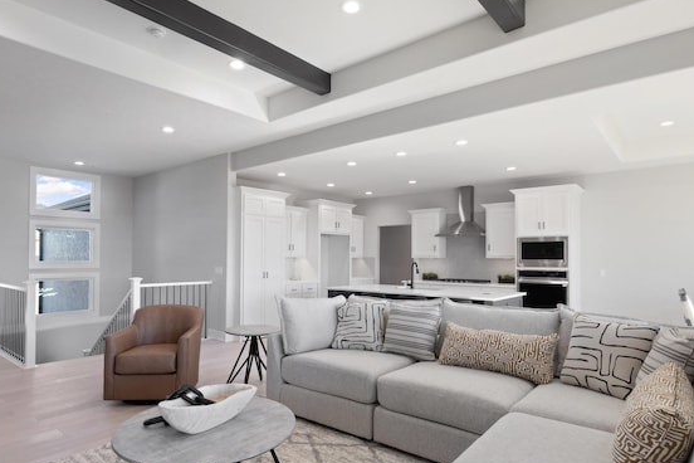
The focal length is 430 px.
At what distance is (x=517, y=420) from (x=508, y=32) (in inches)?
97.1

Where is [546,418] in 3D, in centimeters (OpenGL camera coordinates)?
(98, -92, -213)

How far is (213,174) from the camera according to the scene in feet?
21.1

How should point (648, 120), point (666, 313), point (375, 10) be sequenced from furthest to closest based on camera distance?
point (666, 313)
point (648, 120)
point (375, 10)

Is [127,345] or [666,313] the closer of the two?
[127,345]

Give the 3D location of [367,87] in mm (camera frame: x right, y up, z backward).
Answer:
(173, 1243, -3755)

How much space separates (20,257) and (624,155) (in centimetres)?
919

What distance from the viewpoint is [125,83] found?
358 centimetres

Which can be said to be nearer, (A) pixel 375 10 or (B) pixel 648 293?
(A) pixel 375 10

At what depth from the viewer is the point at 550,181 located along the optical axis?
7.04 m

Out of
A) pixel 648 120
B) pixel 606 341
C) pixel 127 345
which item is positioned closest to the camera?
pixel 606 341

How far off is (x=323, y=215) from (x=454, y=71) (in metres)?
4.77

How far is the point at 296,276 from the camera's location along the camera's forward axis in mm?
8033

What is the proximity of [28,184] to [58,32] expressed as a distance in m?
4.74

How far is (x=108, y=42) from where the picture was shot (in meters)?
3.33

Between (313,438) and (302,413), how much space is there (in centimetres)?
30

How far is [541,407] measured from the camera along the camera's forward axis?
224cm

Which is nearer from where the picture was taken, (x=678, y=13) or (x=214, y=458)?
(x=214, y=458)

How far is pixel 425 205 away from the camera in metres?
8.61

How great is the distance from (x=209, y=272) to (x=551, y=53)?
516 cm

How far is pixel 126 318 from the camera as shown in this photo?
6.51 metres

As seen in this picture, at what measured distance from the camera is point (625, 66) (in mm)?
3255

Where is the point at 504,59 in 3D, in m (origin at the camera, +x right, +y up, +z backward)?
(1.17, 1.28, -3.30)
